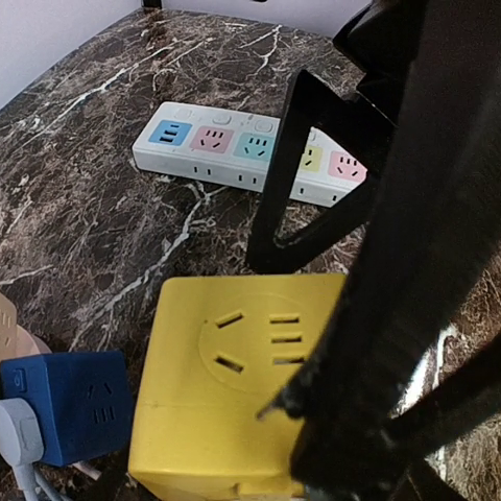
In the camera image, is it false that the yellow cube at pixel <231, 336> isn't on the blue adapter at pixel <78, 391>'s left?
No.
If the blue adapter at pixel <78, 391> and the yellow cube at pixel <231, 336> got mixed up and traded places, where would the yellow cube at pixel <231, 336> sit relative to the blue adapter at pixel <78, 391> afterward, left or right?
Left.
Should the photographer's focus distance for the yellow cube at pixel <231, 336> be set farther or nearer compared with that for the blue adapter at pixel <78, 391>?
Nearer.
